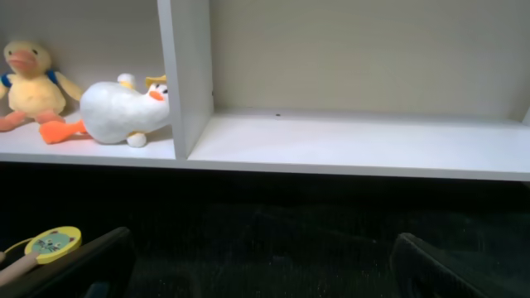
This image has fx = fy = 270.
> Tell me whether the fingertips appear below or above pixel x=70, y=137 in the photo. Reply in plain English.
The fingertips appear below pixel x=70, y=137 in the photo.
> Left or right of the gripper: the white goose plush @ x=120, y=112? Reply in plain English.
Hmm, left.
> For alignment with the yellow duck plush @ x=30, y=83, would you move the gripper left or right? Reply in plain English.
Pretty sure it's left.
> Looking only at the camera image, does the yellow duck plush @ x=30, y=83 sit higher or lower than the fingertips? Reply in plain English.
In the camera image, the yellow duck plush @ x=30, y=83 appears higher than the fingertips.
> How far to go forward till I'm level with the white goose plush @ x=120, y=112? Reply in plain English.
Approx. 0.228 m.
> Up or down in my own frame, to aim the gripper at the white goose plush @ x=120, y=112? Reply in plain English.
The gripper should go down.
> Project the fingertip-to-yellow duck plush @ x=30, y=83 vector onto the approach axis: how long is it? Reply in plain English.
0.297 m ahead.
